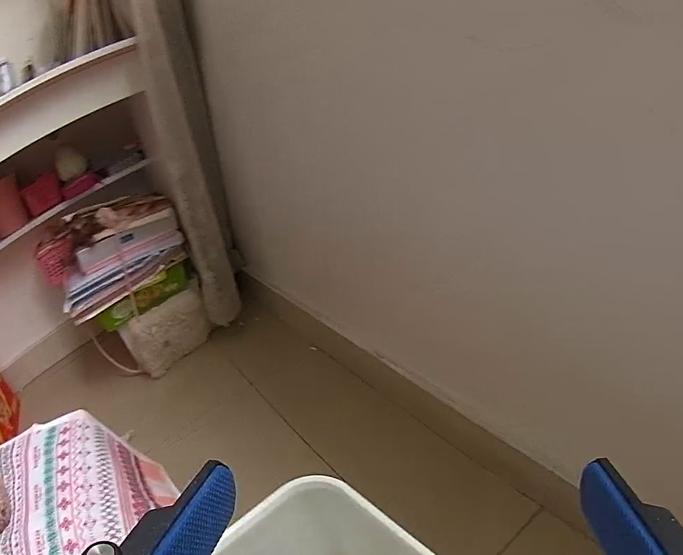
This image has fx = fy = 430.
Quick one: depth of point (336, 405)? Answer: 755mm
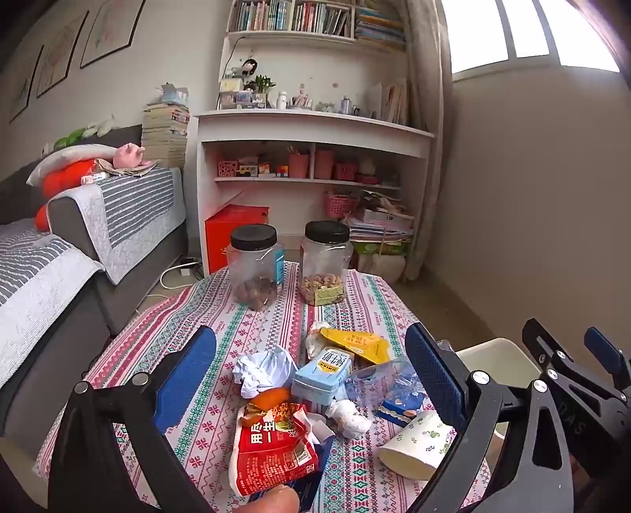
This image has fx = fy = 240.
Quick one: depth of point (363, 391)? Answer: 295mm
